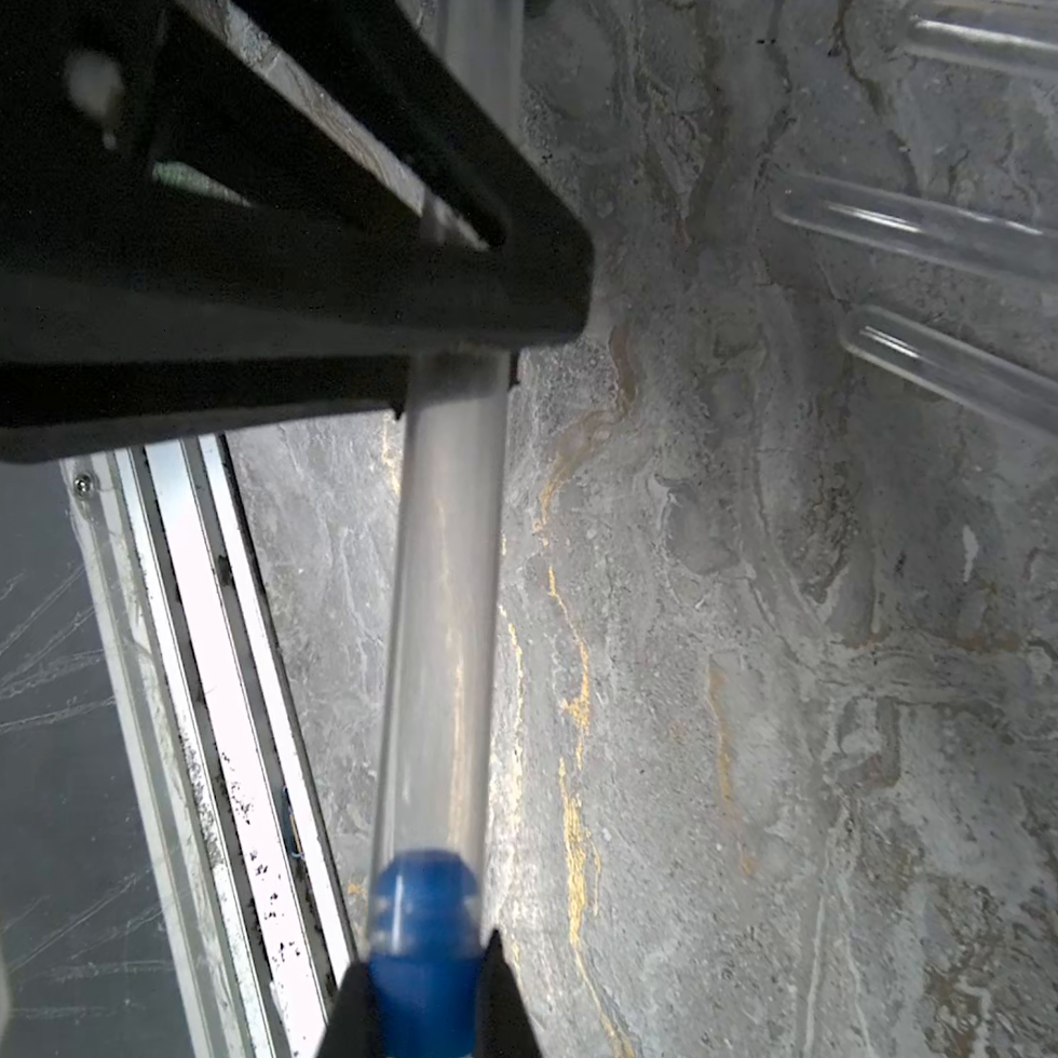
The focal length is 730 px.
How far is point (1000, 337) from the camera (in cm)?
21.2
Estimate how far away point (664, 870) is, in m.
0.242
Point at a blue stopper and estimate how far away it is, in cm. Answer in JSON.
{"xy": [423, 1020], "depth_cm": 8.6}
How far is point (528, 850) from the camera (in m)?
0.259
